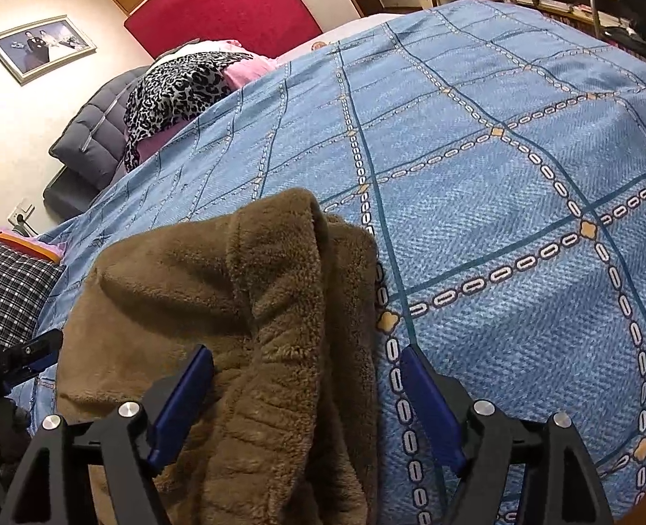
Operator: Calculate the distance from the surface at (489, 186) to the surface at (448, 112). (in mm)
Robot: 139 mm
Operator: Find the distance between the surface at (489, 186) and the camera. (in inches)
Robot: 6.5 in
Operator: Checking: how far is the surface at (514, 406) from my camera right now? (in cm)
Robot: 9.4 cm
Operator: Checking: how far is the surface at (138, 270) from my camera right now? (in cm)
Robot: 14.9 cm
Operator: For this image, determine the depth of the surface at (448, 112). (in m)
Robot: 0.256 m
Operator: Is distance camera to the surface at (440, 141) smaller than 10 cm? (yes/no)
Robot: no
